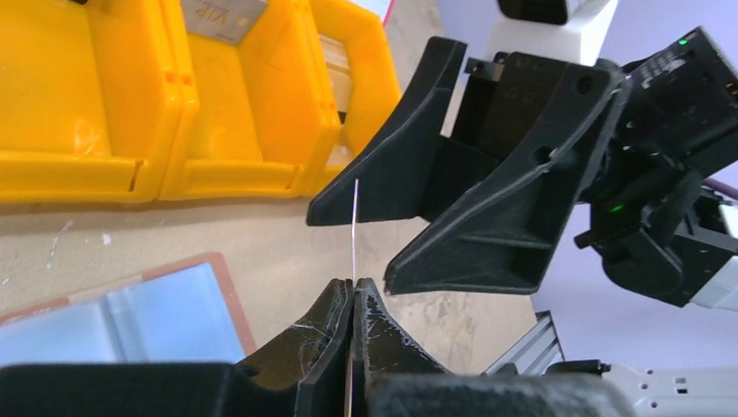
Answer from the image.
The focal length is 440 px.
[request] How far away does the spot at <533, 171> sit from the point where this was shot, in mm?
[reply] Approx. 171 mm
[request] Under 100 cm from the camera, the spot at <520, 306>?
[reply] Yes
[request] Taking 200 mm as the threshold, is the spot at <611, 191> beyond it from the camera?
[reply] Yes
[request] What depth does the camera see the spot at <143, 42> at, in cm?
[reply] Approx. 25.1 cm
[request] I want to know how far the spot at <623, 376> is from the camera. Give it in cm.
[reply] Approx. 41.2 cm
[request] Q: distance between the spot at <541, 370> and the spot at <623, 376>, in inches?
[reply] Approx. 11.0 in
